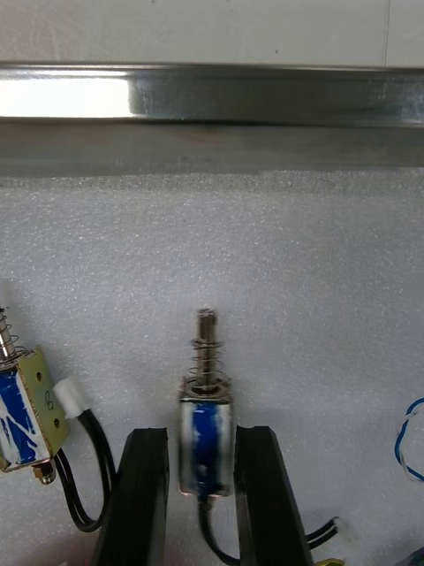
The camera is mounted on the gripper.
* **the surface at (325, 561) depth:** 12 centimeters
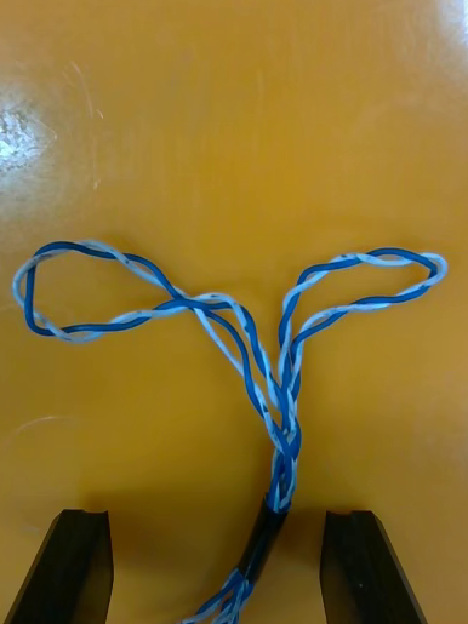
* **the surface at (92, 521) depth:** 10 centimeters
